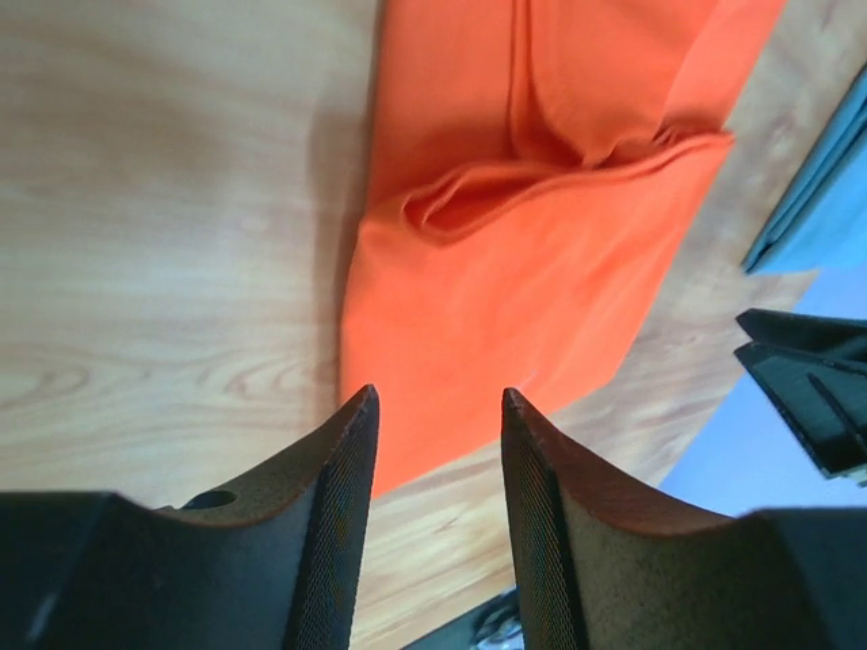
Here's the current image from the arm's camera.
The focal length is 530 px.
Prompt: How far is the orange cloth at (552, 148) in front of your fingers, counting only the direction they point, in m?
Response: ~0.115 meters

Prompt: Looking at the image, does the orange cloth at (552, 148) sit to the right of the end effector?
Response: yes

